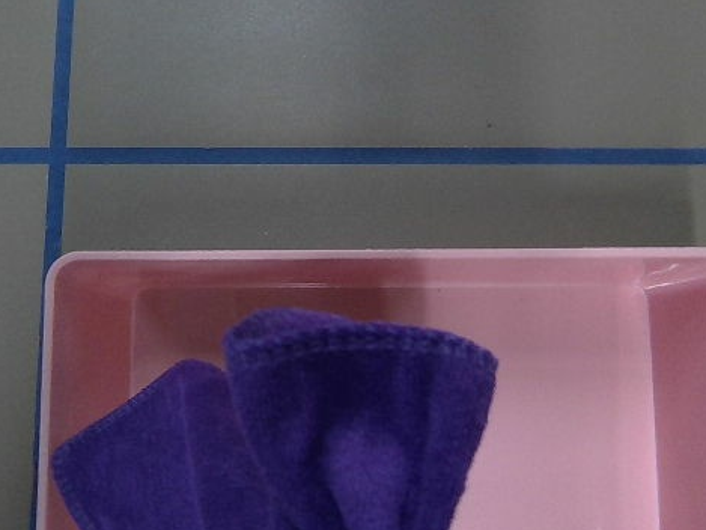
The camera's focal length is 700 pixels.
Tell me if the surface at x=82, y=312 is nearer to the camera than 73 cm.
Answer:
Yes.
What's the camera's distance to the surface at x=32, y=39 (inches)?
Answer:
16.6
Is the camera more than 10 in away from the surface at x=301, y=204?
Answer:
Yes.
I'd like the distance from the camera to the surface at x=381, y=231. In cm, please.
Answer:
41.8
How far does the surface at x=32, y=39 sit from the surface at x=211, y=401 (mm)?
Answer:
286
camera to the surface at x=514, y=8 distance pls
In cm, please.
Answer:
43.1
